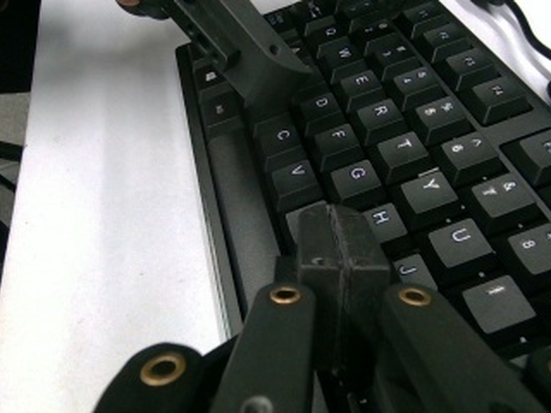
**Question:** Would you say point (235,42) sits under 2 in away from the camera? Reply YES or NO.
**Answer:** NO

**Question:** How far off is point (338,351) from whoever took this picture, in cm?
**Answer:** 7.2 cm

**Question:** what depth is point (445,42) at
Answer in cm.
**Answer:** 15.0 cm

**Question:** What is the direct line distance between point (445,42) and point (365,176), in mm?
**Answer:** 74 mm

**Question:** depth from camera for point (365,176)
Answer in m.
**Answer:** 0.126 m

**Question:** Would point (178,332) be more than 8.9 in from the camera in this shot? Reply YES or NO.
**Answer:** NO

